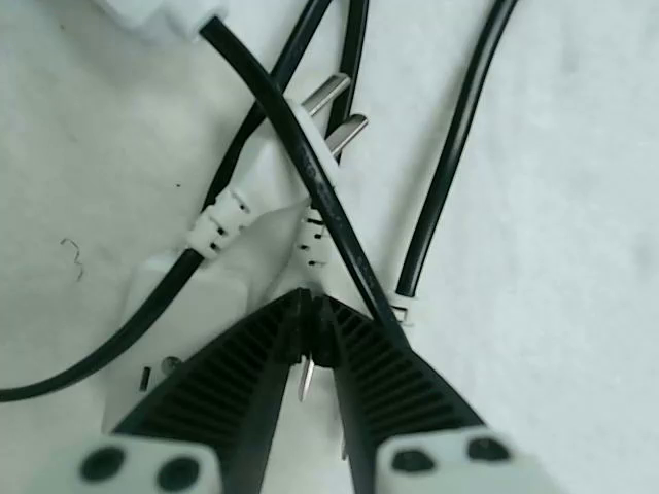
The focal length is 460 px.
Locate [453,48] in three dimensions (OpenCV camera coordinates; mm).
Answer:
(29, -51, 119)

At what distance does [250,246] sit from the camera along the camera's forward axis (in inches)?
5.00

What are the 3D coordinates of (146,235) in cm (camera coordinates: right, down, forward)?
(-5.2, -0.3, 12.6)

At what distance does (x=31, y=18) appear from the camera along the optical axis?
113mm

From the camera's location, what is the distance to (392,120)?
0.400 feet

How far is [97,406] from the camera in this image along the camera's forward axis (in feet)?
0.443

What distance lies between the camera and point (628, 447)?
144 mm

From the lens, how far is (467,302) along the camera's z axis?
133mm

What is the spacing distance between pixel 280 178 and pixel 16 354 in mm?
92

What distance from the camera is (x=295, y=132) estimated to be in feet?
0.327

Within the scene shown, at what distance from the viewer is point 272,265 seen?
0.421 ft

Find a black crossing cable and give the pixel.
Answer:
[307, 175]

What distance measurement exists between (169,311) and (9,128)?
2.47 inches

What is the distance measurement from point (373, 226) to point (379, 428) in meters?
0.059

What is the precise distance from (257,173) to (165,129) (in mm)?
31
